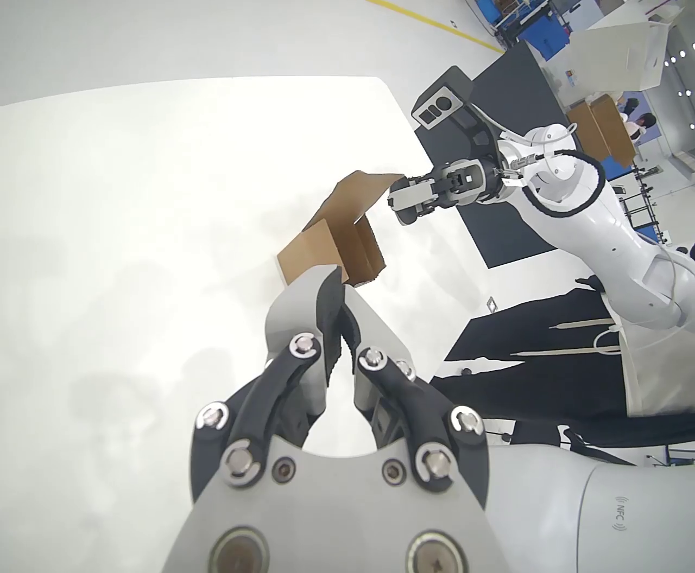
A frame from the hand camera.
point (453, 12) depth estimate: 353.4 centimeters.
point (560, 108) depth estimate: 81.2 centimeters.
point (322, 354) depth estimate: 8.6 centimeters.
point (547, 275) depth estimate: 299.2 centimeters.
point (400, 448) depth estimate: 6.1 centimeters.
